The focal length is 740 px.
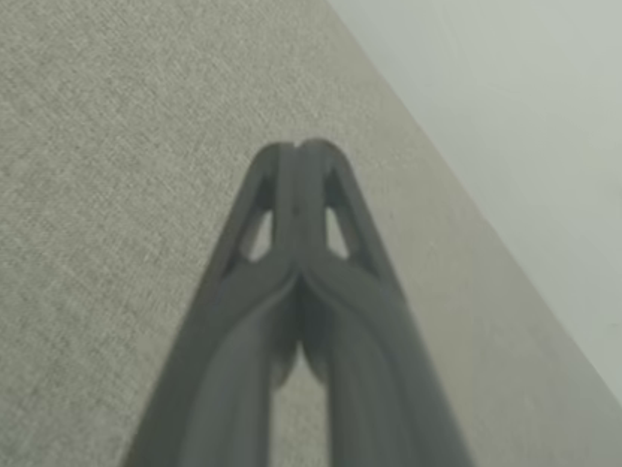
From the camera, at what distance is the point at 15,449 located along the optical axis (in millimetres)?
180

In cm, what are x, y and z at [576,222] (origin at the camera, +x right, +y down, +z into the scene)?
(29.2, -1.3, 80.1)

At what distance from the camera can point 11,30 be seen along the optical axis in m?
0.205

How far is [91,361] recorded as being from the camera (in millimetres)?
201

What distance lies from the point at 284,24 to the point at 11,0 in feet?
0.499

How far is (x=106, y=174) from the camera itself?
21.9cm

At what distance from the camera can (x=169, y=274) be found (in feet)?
0.750

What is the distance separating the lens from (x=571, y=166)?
2.457ft

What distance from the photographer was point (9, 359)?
0.601 ft

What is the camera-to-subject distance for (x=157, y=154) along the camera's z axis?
0.781 feet

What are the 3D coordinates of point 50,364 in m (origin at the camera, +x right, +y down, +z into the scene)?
(-0.065, 0.032, 0.192)

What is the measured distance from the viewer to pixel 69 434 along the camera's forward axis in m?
0.192

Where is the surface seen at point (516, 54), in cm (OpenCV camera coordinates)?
(19.6, -16.8, 67.1)
